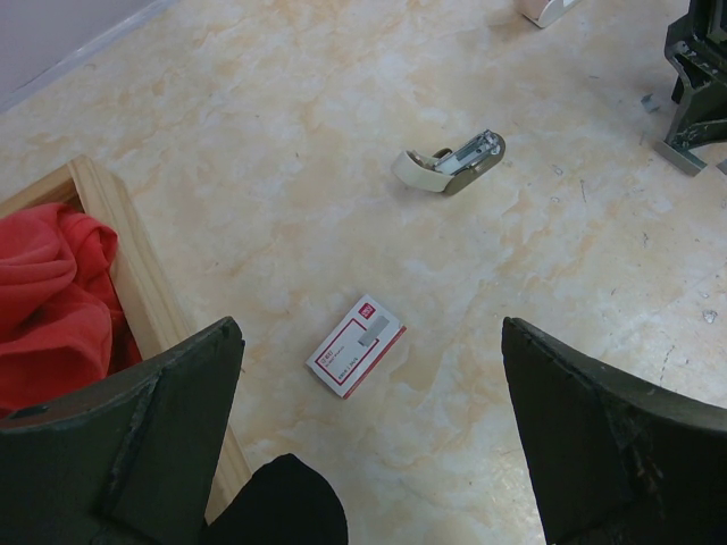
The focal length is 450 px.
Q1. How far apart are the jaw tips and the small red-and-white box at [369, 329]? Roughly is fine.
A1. Estimated at 17 cm.

